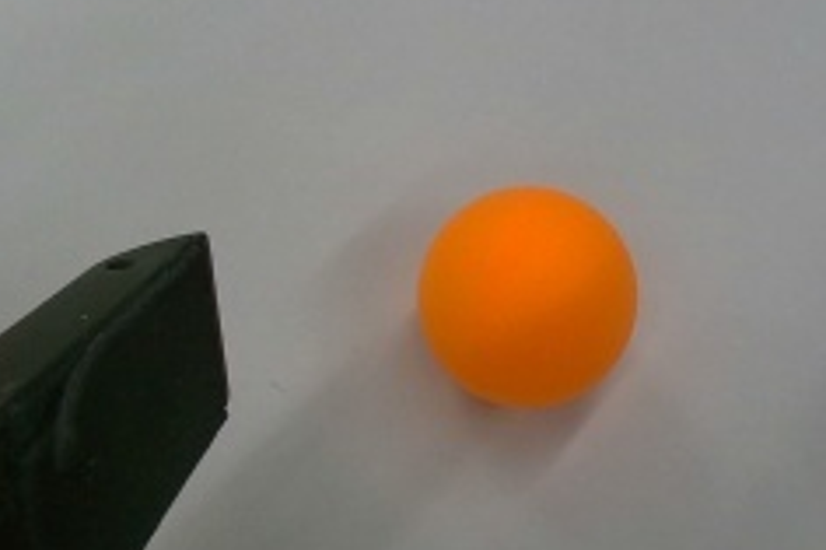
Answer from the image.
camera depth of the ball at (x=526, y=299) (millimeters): 129
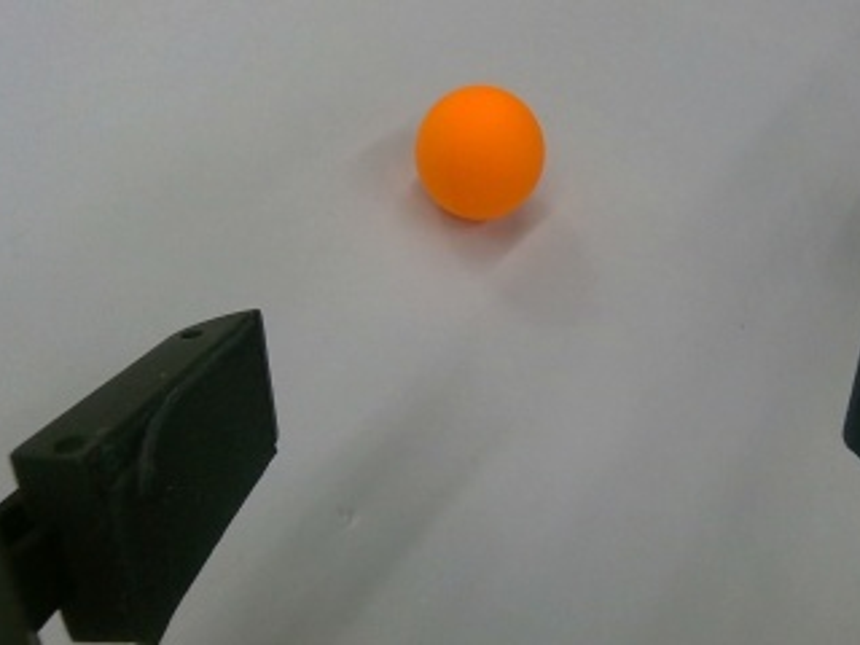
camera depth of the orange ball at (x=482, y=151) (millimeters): 170
